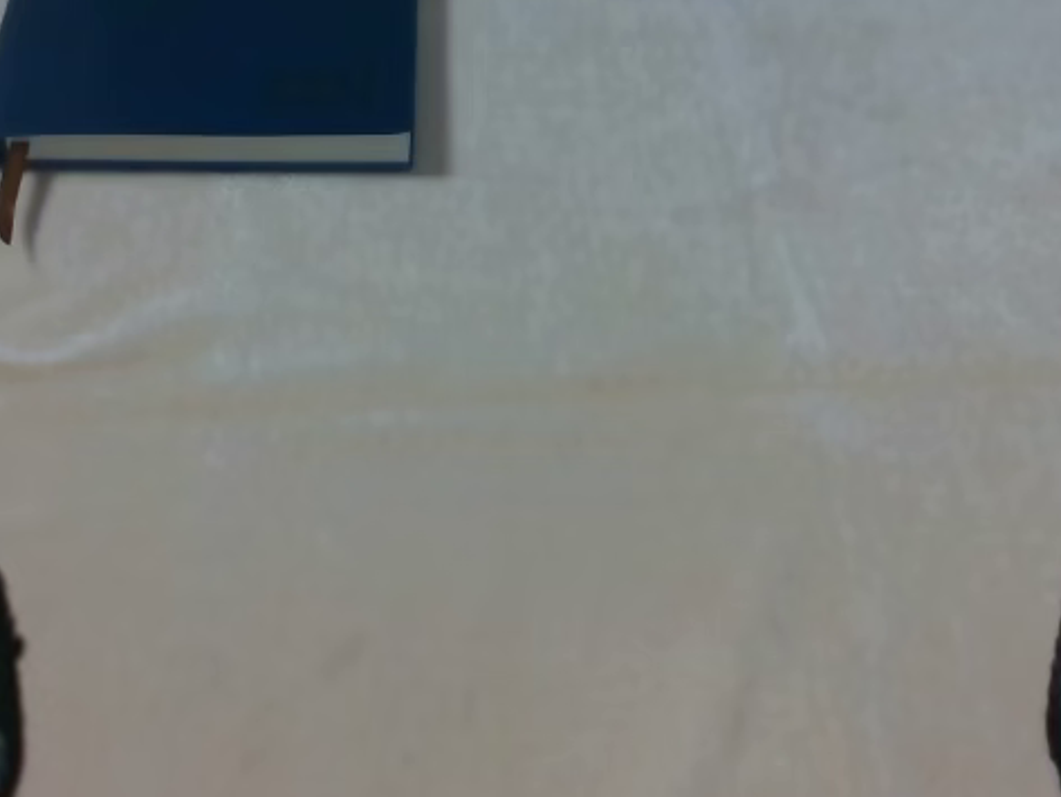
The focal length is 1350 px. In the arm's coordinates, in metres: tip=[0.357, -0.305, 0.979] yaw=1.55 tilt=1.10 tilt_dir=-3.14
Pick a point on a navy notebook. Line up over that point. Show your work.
Navy notebook: at (211, 5)
Spot straight below the gripper: below the image
Gap right in the image ≈ -0.117 m
Gap up in the image ≈ 0.373 m
Image right, in the arm's axes = (cos(yaw), sin(yaw)) = (cos(1.55), sin(1.55)) = (0.021, 1.000)
Image up, in the arm's axes = (-sin(yaw), cos(yaw)) = (-1.000, 0.021)
Move = gap right × image right + gap up × image up = -0.117 × (0.021, 1.000) + 0.373 × (-1.000, 0.021) = (-0.375, -0.109) m
Target = tip + move = (0.357, -0.305) + (-0.375, -0.109) = (-0.018, -0.414) m
Distance to move = √((-0.375)² + (-0.109)²) = 0.391 m
Lined up to begin with (within 0.02 m)? 0.391 ≥ 0.02, so no
